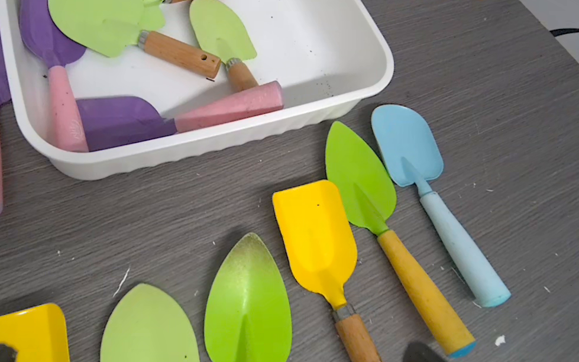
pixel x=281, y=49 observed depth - 46.5 centimetres
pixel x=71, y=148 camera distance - 29.3 centimetres
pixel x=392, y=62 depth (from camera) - 41.2 centimetres
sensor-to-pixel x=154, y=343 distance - 29.6 centimetres
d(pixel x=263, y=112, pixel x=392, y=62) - 14.3 centimetres
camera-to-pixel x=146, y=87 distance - 37.8 centimetres
